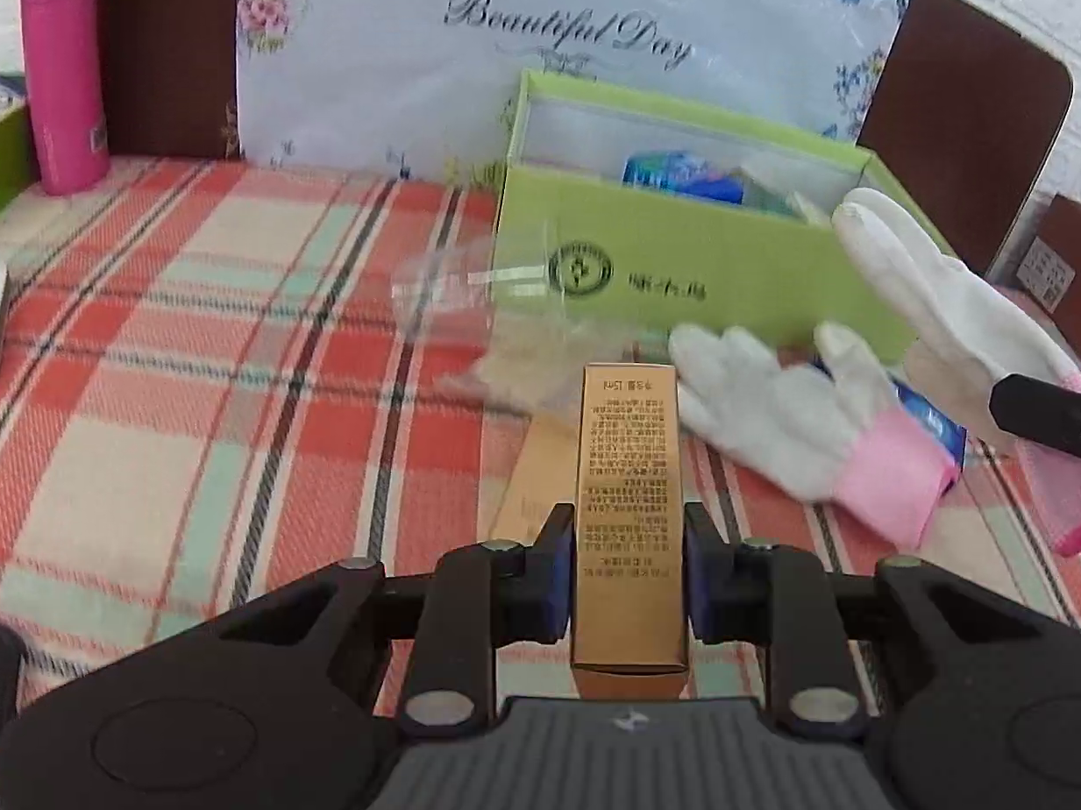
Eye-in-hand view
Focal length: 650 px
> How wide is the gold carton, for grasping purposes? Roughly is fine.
Roughly 2 centimetres.
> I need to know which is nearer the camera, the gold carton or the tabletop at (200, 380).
The gold carton.
